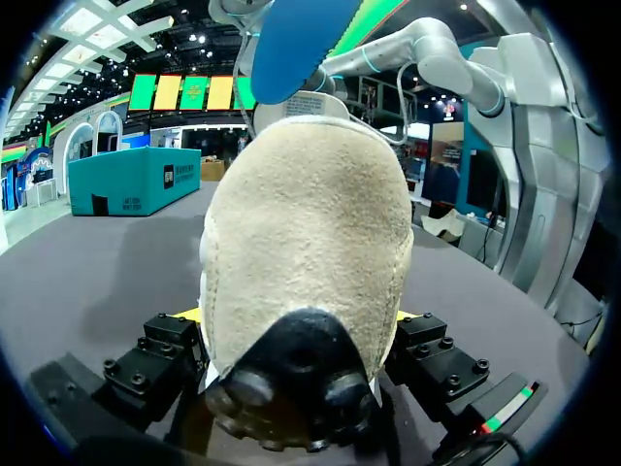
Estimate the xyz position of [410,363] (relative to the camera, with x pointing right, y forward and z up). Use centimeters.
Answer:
(3.9, 5.6, -4.8)

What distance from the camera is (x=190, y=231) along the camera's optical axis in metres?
0.286

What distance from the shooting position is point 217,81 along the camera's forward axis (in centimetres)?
362.9

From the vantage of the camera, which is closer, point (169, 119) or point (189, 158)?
point (189, 158)

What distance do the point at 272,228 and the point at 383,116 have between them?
2.883 meters

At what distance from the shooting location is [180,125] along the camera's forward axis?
3882mm

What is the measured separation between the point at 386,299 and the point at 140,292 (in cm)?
19.3

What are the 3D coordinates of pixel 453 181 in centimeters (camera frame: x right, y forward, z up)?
(258.0, 278.1, 88.8)

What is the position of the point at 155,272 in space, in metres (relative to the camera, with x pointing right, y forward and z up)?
(-0.154, 0.170, -0.041)

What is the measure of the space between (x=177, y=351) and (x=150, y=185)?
0.401 m

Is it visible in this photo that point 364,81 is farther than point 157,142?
No

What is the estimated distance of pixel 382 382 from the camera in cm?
8.7

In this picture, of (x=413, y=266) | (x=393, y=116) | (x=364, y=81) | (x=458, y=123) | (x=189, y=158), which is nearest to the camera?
(x=413, y=266)

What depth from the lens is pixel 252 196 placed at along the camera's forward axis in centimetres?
5.5

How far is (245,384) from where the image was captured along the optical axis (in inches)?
1.65

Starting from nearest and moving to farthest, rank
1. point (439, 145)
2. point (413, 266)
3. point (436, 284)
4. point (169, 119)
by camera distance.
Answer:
point (436, 284) < point (413, 266) < point (439, 145) < point (169, 119)

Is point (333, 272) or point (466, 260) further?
point (466, 260)

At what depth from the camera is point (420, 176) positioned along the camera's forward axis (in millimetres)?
3514

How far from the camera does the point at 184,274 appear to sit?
0.179 m

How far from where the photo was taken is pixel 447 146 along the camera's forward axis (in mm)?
2854

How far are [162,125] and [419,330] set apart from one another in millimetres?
5899

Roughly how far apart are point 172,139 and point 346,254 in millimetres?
5626

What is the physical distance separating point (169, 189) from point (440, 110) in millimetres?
4637
